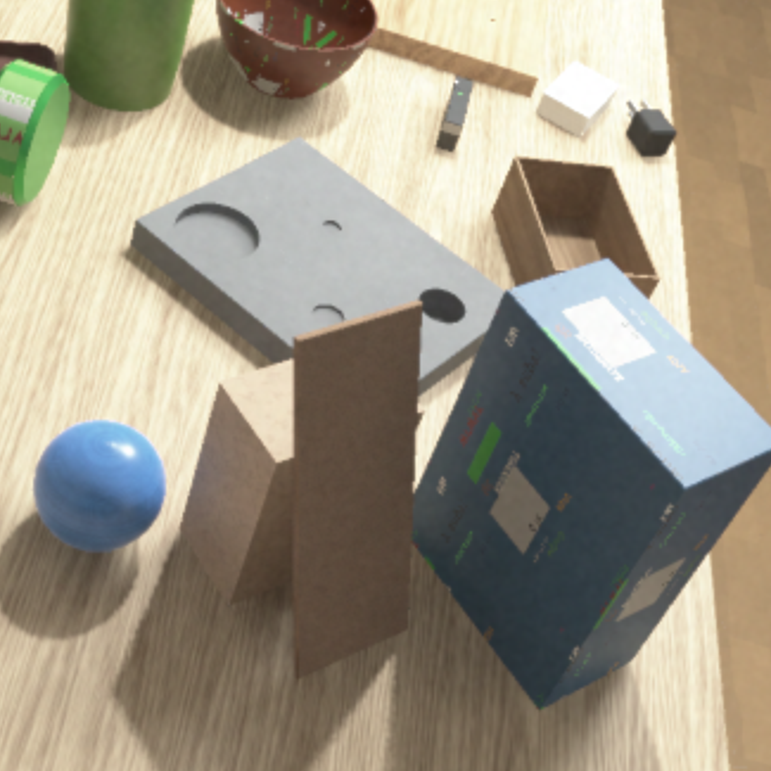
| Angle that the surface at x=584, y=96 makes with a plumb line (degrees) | 89 |
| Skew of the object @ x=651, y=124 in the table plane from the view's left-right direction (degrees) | 70 |
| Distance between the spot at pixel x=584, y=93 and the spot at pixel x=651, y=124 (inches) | 2.3 |
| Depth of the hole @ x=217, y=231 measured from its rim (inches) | 0.3 |
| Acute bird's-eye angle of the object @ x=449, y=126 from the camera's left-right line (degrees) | 80 |
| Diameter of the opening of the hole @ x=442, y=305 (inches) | 1.2 |
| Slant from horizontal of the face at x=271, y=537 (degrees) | 90 |
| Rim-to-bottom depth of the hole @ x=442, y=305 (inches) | 0.7 |
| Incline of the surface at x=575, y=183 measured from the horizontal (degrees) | 90 |
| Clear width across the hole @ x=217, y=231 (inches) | 2.1 |
